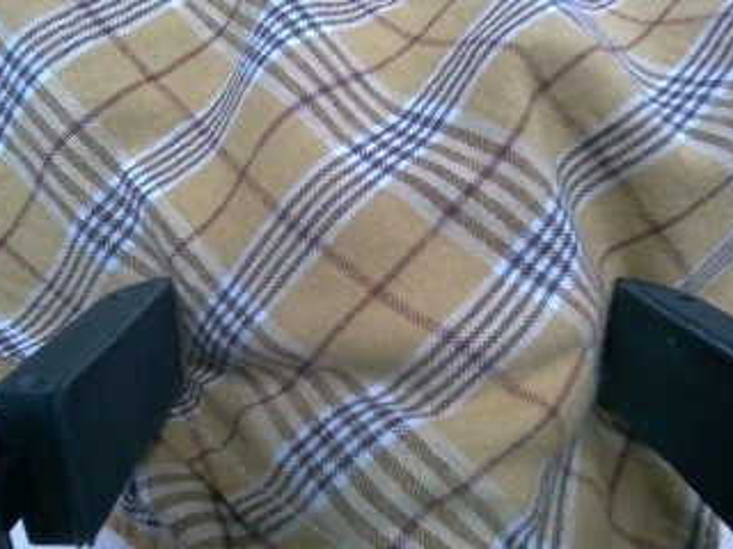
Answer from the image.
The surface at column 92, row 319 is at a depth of 7.9 centimeters.
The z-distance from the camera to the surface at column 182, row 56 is 10.7 centimeters.
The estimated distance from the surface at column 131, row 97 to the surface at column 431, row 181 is 6.6 centimeters.
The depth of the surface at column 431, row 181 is 8.6 centimeters.
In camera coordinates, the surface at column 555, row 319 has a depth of 8.4 centimeters.
